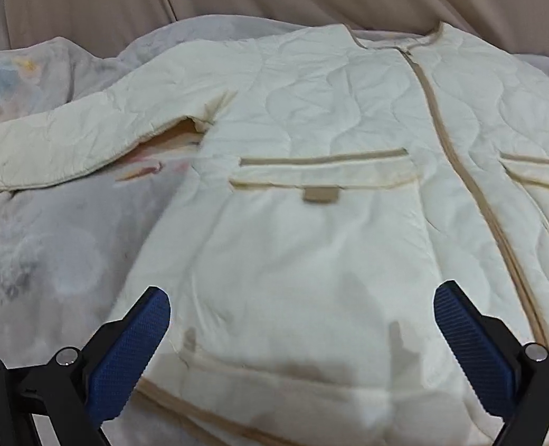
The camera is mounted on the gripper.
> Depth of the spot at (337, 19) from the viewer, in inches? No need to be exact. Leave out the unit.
19
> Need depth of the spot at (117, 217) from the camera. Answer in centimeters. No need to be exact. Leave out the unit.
29
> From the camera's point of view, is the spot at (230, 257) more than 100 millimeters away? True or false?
True
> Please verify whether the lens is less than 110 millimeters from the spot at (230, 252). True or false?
False
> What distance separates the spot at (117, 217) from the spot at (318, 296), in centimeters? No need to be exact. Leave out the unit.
21
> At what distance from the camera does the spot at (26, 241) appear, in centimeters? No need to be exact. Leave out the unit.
28
